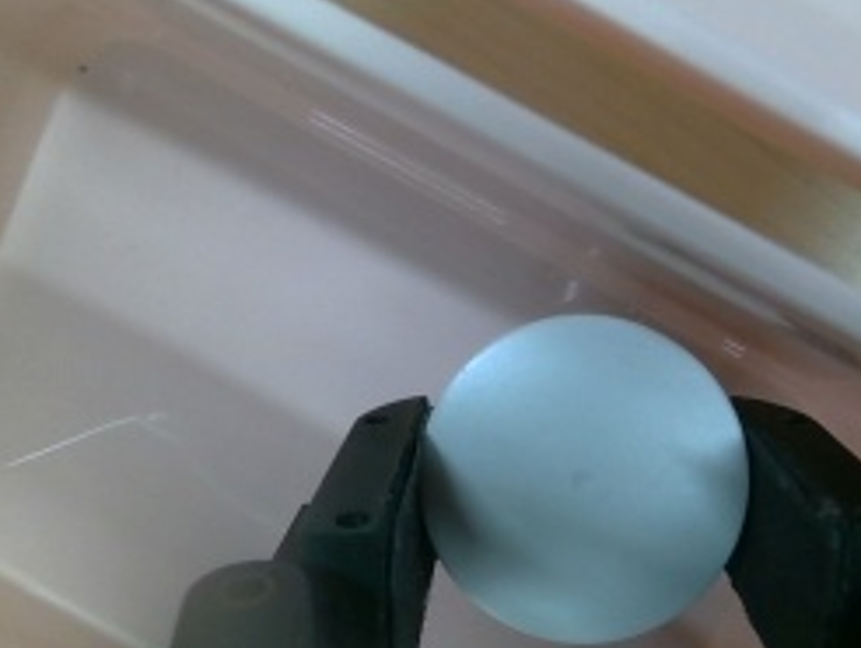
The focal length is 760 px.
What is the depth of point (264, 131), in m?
0.177
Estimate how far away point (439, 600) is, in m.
0.195
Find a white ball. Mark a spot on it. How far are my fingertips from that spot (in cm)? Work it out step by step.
Where the fingertips would meet: at (570, 456), depth: about 11.2 cm
White ball: at (586, 464), depth: about 9.0 cm
Ahead = object depth - fingertip depth = 9.0 - 11.2 = -2.2 cm
Right of the fingertips: about 0.0 cm
Down from the fingertips: about 0.0 cm
Straight-line distance = sqrt(ahead^2 + right^2 + down^2) = sqrt((-2.2)^2 + 0.0^2 + 0.0^2) = 2.2 cm
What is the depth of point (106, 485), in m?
0.196
